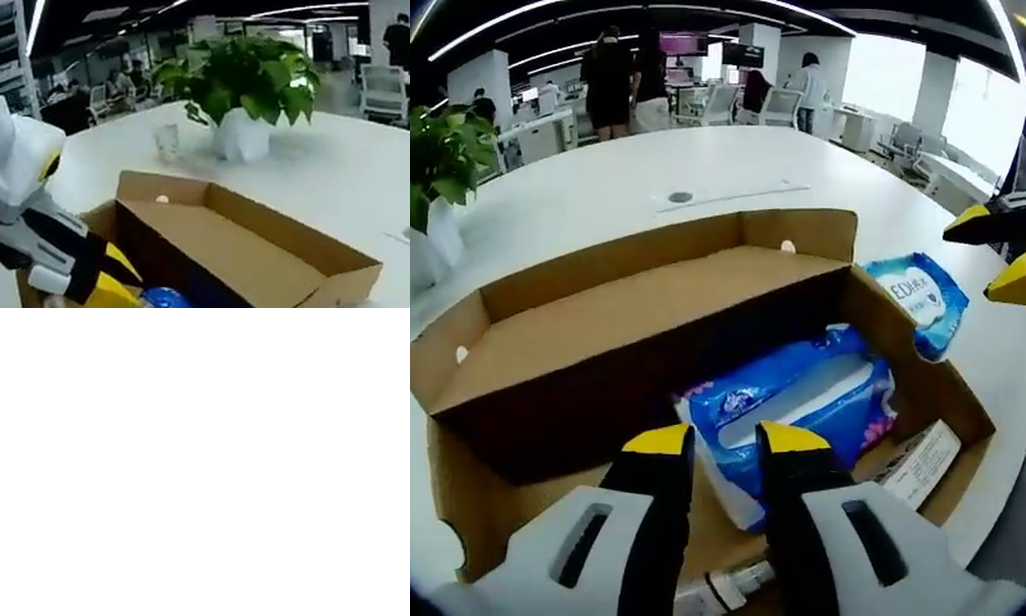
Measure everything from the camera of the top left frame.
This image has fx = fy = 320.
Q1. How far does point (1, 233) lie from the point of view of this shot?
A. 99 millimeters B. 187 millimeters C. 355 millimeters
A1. B

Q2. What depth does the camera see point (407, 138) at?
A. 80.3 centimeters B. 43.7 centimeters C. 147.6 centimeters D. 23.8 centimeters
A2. A

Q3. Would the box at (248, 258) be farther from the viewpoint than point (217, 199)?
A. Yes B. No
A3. B

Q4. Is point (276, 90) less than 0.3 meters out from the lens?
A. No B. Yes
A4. A

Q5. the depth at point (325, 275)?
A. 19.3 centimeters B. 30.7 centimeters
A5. B

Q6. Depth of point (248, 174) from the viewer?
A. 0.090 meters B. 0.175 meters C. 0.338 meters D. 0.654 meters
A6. D

